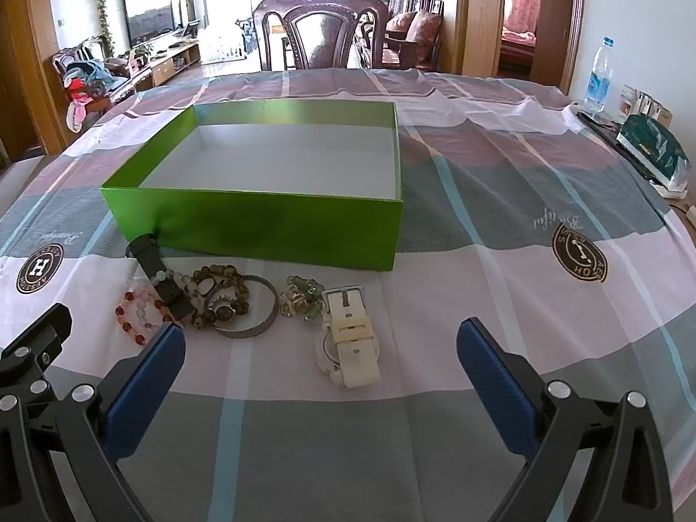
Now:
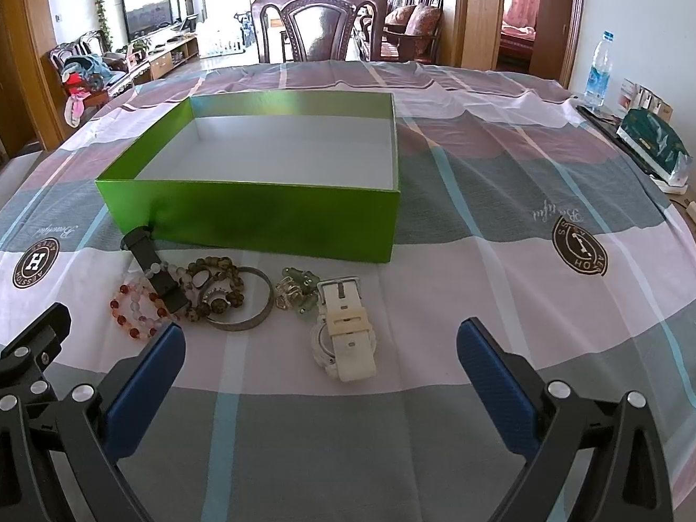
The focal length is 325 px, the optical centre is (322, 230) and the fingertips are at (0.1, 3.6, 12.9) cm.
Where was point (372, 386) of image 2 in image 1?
[375, 392]
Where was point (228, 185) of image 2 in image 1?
[233, 194]
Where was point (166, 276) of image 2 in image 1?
[172, 283]
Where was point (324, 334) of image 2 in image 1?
[329, 341]
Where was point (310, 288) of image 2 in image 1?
[314, 296]
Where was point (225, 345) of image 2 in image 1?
[230, 351]
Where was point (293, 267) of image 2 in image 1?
[297, 275]
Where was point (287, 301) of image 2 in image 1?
[291, 308]
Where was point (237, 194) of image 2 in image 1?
[241, 203]
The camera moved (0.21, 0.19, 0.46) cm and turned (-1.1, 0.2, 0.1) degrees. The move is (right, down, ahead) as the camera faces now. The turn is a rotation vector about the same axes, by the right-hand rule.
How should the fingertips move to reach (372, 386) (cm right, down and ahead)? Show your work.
In image 1: (375, 392)
Lens distortion: too large to triangulate
Estimated depth ≈ 19.1 cm
Right of the camera ≈ 3.2 cm
Down from the camera ≈ 10.1 cm
From the fingertips = (right, down, depth) - fingertips = (3.2, 10.1, 19.1) - (0.1, 3.6, 12.9) = (3.1, 6.5, 6.2) cm
If I closed now, would that point be between the fingertips? no
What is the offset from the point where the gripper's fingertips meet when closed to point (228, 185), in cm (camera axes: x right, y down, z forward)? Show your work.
In image 1: (233, 194)
Lens distortion: small
Without the rotation = (233, 194) rotated by (1.1, -0.2, -0.1) degrees = (232, 188)
Disparity in x = 232 - 228 = 4 px, too small to triangulate
Estimated depth ≈ 23.0 cm
Right of the camera ≈ -6.9 cm
Down from the camera ≈ -3.3 cm
From the fingertips = (right, down, depth) - fingertips = (-6.9, -3.3, 23.0) - (0.1, 3.6, 12.9) = (-7.0, -6.9, 10.1) cm
If I closed now, would that point be between the fingertips? no
